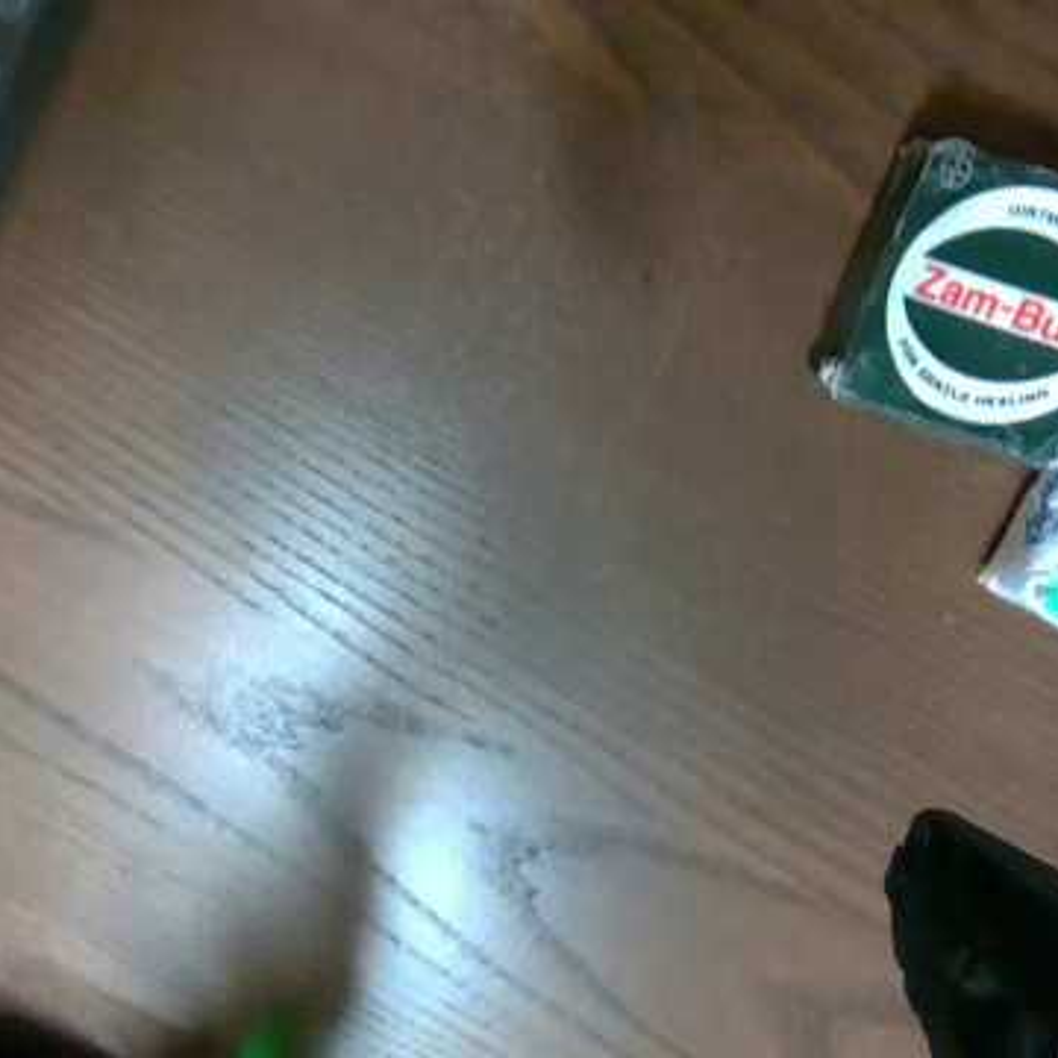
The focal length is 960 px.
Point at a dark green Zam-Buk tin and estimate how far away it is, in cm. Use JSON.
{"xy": [1012, 263], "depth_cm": 22.6}
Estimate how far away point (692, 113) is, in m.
0.249
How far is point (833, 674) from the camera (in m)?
0.282
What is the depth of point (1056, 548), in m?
0.241
